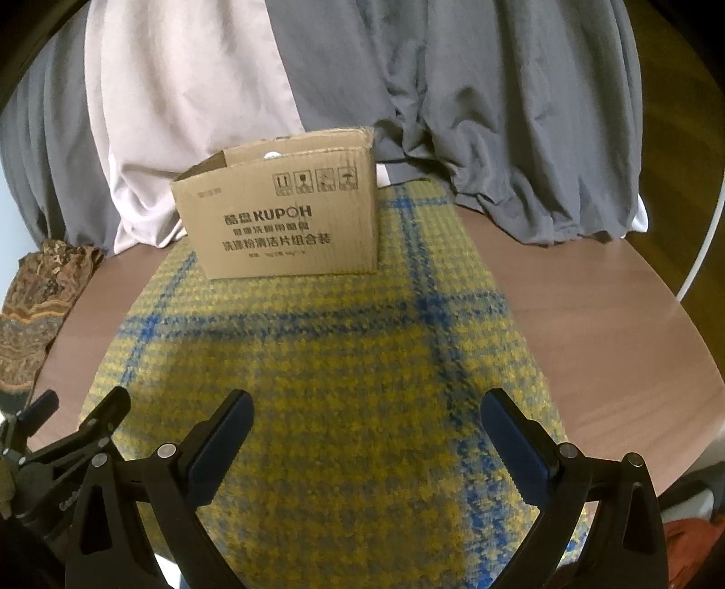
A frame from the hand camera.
Query: the camera and point (393,110) more than 300 millimetres apart?
(a) Yes
(b) No
Result: a
Query: Let me check the distance from point (401,80) to point (309,224).
(a) 337 millimetres
(b) 181 millimetres
Result: a
Query: What distance separates point (249,477) from the camera?
(a) 169 millimetres
(b) 116 millimetres
(c) 360 millimetres
(d) 247 millimetres
Result: a
Query: How far from the camera would you say point (309,224) is?
(a) 277 millimetres
(b) 398 millimetres
Result: a
